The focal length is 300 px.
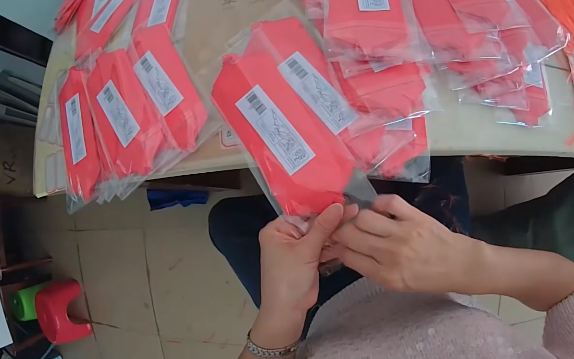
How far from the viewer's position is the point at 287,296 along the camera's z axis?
23.6 centimetres

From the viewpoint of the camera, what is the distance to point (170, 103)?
0.302 meters

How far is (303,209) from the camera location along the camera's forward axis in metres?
0.272

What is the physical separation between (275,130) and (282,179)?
0.047m

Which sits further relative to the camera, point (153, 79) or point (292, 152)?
point (153, 79)

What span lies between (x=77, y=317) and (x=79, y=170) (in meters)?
1.518

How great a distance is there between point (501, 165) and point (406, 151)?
43.96 inches

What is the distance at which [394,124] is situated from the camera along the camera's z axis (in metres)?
0.260

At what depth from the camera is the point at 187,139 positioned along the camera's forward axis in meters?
0.298

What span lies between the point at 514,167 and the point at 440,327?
116.5cm

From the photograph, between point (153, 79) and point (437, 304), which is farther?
point (153, 79)

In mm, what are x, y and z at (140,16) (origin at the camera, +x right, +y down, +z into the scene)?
(-211, -235, 335)

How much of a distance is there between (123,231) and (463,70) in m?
1.427

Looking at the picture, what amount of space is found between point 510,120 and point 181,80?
14.42 inches

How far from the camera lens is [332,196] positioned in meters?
0.267

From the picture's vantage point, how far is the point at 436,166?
0.499 metres

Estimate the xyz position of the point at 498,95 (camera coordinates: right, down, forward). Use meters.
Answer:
(0.224, -0.098, 0.249)

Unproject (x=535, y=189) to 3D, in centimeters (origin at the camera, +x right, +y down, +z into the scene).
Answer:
(109.7, 1.1, 96.8)

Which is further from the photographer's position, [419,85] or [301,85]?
[301,85]

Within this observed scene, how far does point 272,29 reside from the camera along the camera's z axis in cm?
29.5

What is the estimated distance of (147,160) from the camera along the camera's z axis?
29.4 centimetres
